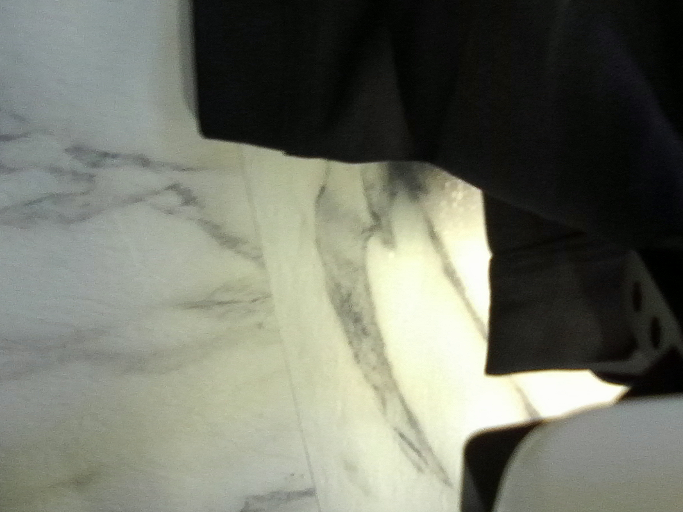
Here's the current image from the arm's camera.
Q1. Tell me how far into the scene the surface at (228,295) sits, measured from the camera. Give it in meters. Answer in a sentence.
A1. The surface at (228,295) is at a depth of 0.272m.

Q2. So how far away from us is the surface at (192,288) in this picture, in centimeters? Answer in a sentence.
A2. The camera sees the surface at (192,288) at a depth of 27.2cm.

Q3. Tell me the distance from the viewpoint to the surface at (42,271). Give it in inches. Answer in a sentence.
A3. The surface at (42,271) has a depth from the camera of 11.0in.

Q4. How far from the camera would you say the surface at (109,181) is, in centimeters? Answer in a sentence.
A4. The distance from the camera to the surface at (109,181) is 25.5cm.

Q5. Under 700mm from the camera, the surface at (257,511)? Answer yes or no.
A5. Yes.

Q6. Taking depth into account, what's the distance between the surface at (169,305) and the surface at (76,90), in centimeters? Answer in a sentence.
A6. distance from the surface at (169,305) to the surface at (76,90) is roughly 8.6cm

